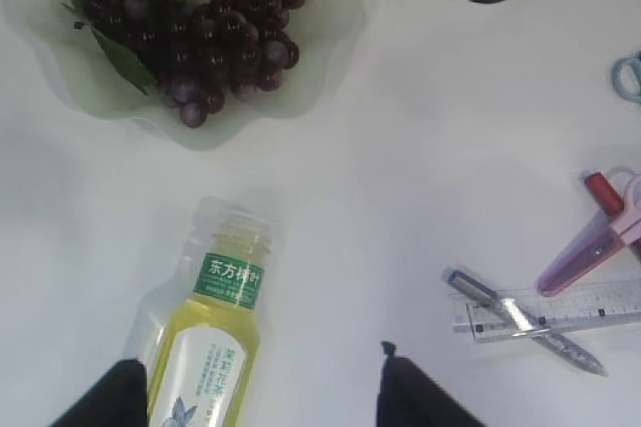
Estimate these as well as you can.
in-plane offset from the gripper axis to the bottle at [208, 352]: 3.0 centimeters left, 11.3 centimeters down
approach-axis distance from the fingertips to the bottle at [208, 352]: 20.4 centimeters
